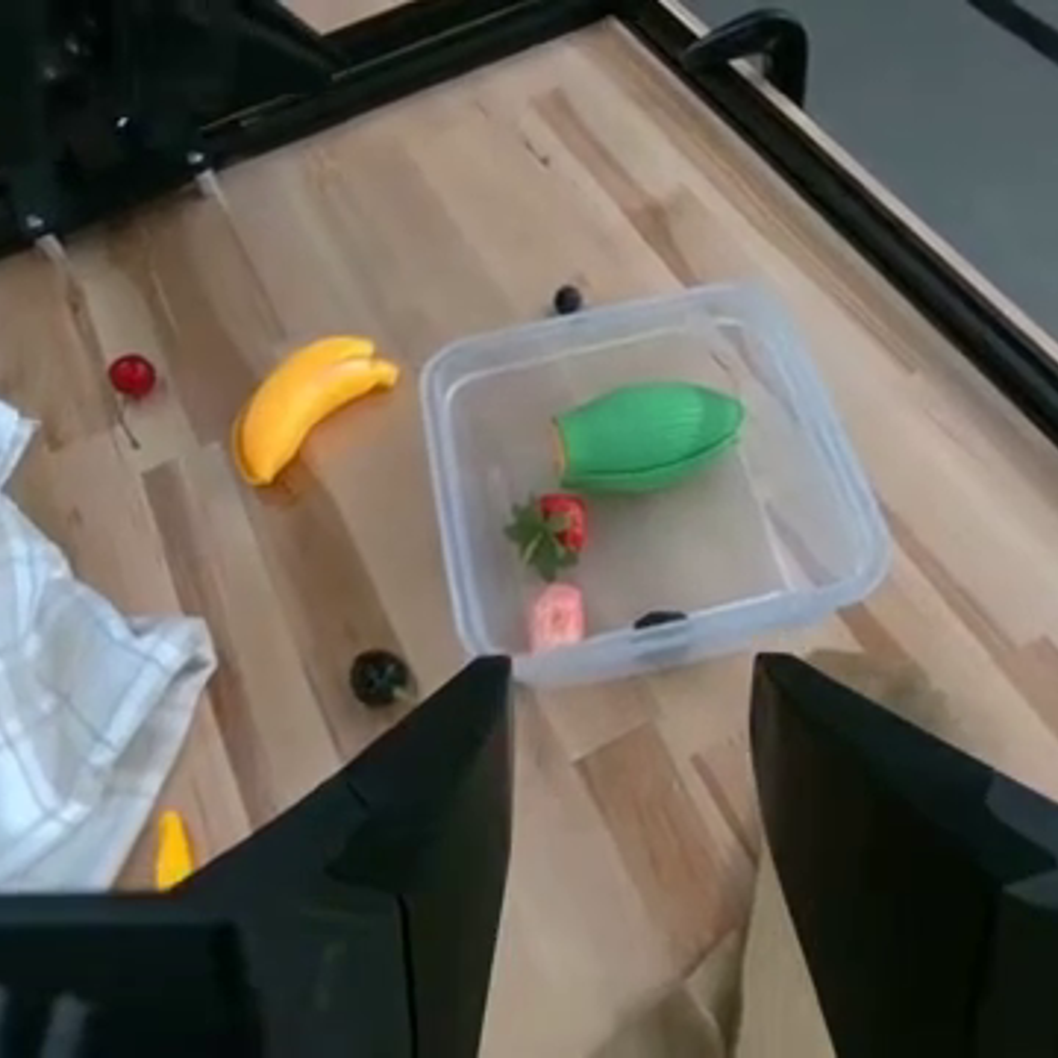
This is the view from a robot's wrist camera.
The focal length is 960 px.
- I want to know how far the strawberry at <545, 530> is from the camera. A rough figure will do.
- 0.43m, roughly.
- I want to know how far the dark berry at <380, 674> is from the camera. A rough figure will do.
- 0.41m, roughly.
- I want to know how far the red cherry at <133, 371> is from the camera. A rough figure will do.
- 0.52m, roughly.
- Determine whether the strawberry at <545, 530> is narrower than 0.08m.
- Yep
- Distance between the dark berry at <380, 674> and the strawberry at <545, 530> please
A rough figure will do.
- Somewhere around 0.10m.
